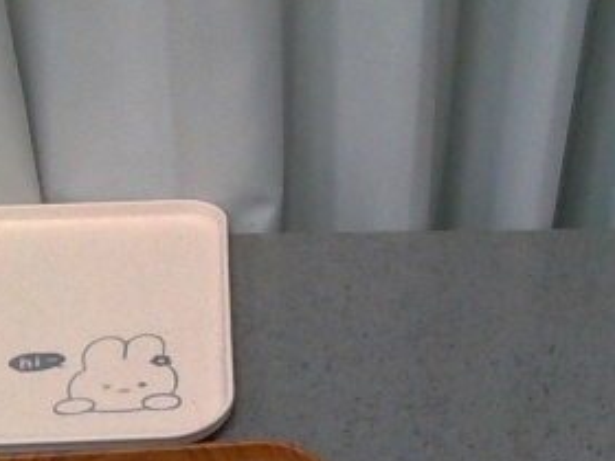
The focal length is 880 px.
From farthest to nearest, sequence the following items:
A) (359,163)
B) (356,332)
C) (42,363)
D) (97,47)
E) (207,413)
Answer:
(359,163), (97,47), (356,332), (42,363), (207,413)

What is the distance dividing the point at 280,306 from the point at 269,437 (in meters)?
0.130

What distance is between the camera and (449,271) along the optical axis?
611 millimetres

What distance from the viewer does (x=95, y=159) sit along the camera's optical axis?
64.2cm

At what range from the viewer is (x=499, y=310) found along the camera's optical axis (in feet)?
1.851

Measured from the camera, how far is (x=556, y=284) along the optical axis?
1.957 feet

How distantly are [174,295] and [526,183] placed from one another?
0.281m

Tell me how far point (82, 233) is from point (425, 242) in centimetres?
25.3

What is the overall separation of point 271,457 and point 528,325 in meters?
0.205

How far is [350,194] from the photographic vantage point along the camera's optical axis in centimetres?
66.8

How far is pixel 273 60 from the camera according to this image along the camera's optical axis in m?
0.608

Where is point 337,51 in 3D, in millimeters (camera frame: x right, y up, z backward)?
(20, 123, -617)

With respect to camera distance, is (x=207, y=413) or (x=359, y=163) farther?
(x=359, y=163)

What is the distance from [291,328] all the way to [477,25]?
0.260 meters

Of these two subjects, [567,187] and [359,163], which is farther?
[567,187]

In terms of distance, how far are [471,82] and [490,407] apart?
271 millimetres

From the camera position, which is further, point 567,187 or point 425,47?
point 567,187

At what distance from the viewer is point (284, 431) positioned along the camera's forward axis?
456 mm

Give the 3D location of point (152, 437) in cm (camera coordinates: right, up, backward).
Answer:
(-7.8, -10.5, -43.4)

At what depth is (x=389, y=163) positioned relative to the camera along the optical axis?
65.1 cm

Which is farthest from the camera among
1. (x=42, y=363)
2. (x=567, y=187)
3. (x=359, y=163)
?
(x=567, y=187)

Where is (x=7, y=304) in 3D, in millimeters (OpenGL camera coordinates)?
(-195, -48, -557)

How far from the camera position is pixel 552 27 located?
2.016ft
